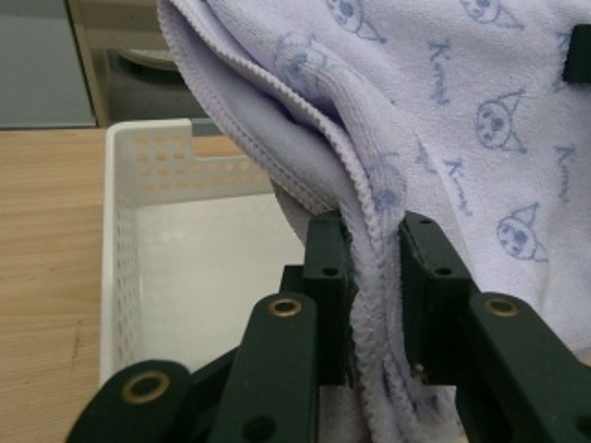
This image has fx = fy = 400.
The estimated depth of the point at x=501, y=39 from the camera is 163 mm.
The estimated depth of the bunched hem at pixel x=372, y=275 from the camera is 92 mm.
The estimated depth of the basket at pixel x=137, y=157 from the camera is 355 mm.
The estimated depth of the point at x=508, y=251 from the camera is 162 mm.
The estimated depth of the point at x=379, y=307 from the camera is 91 mm.
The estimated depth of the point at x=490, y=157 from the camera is 169 mm.
